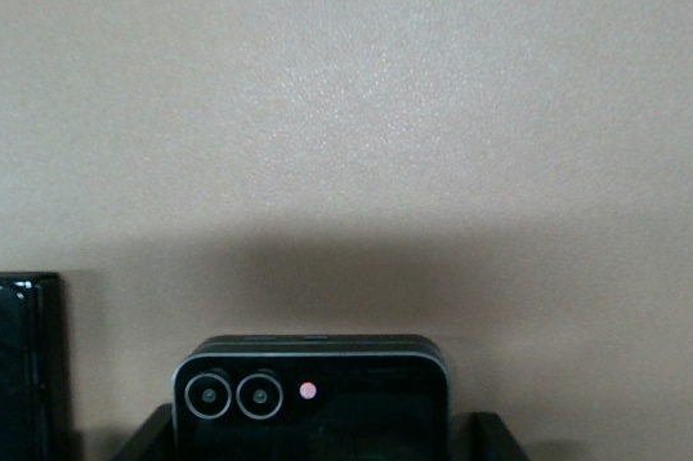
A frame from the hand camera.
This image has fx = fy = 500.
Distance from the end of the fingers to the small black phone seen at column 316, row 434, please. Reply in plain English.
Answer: The distance separating the small black phone seen at column 316, row 434 from the fingertips is 4.0 centimetres.
